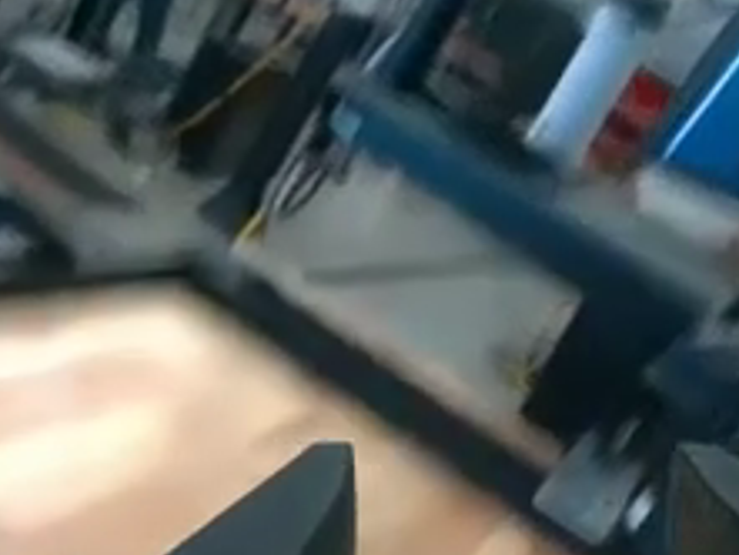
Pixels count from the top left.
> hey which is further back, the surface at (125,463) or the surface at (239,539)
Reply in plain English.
Between the surface at (125,463) and the surface at (239,539), the greater distance from the camera belongs to the surface at (125,463).
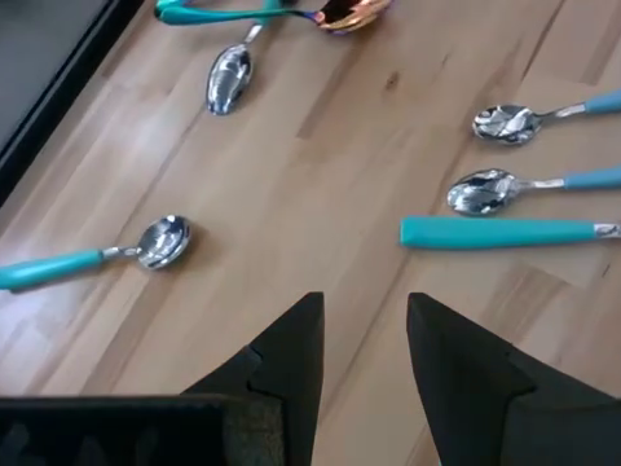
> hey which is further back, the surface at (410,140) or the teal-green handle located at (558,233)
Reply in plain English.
Between the surface at (410,140) and the teal-green handle located at (558,233), the greater distance from the camera belongs to the surface at (410,140).
